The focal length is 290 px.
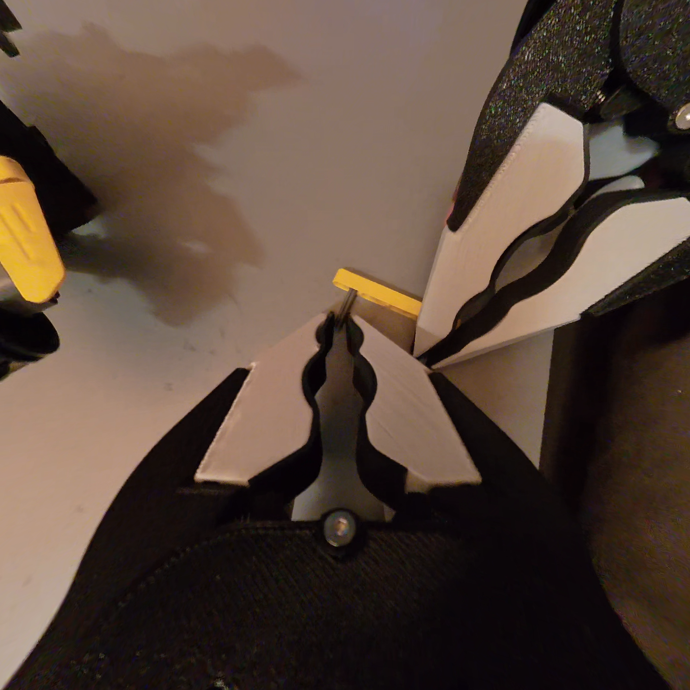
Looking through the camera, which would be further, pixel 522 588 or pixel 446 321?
pixel 446 321

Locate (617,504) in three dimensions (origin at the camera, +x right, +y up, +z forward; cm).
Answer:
(12.1, -7.1, 12.8)

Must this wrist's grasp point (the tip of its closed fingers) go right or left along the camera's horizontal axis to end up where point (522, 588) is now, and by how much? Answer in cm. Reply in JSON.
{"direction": "right", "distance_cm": 2.8}

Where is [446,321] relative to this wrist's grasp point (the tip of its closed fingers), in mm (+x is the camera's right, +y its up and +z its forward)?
(44, -4, -27)

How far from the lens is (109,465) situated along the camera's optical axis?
0.130m

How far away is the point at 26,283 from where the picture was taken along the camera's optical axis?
0.077m

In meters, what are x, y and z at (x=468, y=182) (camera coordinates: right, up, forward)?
(0.041, 0.055, 0.097)

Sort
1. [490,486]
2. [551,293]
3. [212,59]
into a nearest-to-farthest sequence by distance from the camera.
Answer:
[490,486] → [551,293] → [212,59]

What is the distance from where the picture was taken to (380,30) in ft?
0.677

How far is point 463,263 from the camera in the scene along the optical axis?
0.112 m

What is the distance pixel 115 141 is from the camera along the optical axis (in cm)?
16.8

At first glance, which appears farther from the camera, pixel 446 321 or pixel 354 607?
pixel 446 321

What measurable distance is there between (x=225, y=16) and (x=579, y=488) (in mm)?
357

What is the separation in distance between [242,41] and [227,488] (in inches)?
10.69

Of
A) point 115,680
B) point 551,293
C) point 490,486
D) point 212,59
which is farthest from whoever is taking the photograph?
point 212,59

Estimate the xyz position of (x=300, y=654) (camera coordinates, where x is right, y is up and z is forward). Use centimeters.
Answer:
(-0.6, -4.2, 3.9)

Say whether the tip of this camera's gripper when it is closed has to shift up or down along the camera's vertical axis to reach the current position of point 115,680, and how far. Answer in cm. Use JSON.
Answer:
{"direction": "down", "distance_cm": 5.7}

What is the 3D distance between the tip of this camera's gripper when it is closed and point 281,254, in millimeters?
51

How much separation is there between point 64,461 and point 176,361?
6.2 centimetres

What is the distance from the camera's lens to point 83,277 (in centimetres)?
14.9

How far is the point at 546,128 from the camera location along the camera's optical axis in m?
0.085

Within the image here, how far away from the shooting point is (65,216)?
0.146m

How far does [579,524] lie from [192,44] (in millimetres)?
355

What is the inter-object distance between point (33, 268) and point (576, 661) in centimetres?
13.7

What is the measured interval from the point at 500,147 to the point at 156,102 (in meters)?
0.204

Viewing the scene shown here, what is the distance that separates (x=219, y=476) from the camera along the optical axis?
0.065 m

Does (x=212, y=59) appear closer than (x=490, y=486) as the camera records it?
No
